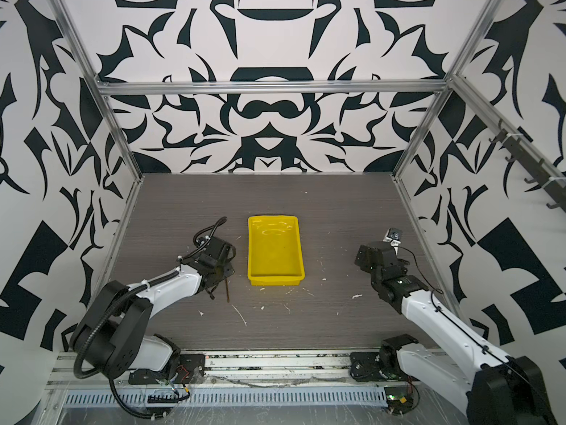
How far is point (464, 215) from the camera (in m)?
0.887
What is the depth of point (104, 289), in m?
0.467
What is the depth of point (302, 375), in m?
0.747
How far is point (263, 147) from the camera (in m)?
1.181
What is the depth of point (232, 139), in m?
1.141
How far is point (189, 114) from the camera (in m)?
1.054
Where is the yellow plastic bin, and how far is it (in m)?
(275, 256), 0.971 m
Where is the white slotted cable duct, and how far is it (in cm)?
(314, 395), 71.7 cm
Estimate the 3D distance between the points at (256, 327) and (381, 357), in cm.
34.5
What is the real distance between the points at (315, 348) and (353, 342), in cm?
11.5
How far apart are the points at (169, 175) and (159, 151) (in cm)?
13.2
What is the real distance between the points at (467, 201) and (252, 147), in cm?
78.4
